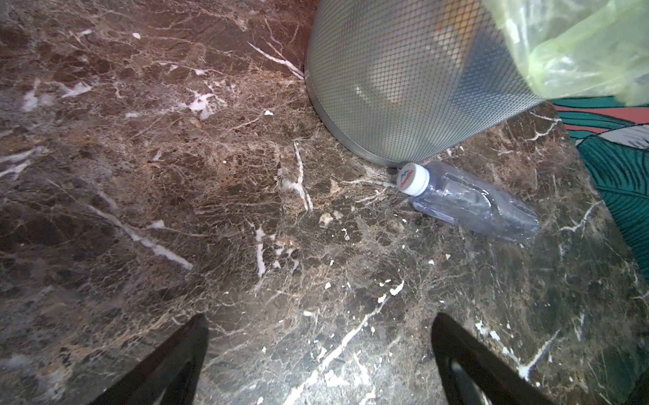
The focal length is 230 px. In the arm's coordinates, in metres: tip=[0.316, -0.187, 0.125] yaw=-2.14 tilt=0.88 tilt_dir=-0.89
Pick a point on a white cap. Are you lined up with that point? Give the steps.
White cap: at (413, 178)
Spot straight below the gripper: (268, 306)
Offset right in the picture ≈ 0.135 m
Offset up in the picture ≈ 0.112 m
Picture right, in the arm's axes = (cos(yaw), sin(yaw)) = (cos(-2.14), sin(-2.14)) = (-0.539, -0.842)
Picture up, in the arm's axes = (-sin(yaw), cos(yaw)) = (0.842, -0.539)
Move = offset right × picture right + offset up × picture up = 0.135 × (-0.539, -0.842) + 0.112 × (0.842, -0.539) = (0.022, -0.174) m
New position = tip + move = (0.316, -0.187) + (0.022, -0.174) = (0.338, -0.361) m
Distance to move = √(0.022² + (-0.174)²) = 0.175 m
Lined up (within 0.02 m)? 0.175 ≥ 0.02, so no
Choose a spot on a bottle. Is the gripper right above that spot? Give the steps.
Bottle: at (447, 193)
Spot straight below the gripper: (268, 306)
Offset right in the picture ≈ 0.168 m
Offset up in the picture ≈ 0.098 m
Picture right, in the arm's axes = (cos(yaw), sin(yaw)) = (cos(-2.14), sin(-2.14)) = (-0.539, -0.842)
Picture up, in the arm's axes = (-sin(yaw), cos(yaw)) = (0.842, -0.539)
Move = offset right × picture right + offset up × picture up = 0.168 × (-0.539, -0.842) + 0.098 × (0.842, -0.539) = (-0.008, -0.194) m
New position = tip + move = (0.316, -0.187) + (-0.008, -0.194) = (0.308, -0.381) m
Distance to move = √((-0.008)² + (-0.194)²) = 0.194 m
Lined up (within 0.02 m)? 0.194 ≥ 0.02, so no
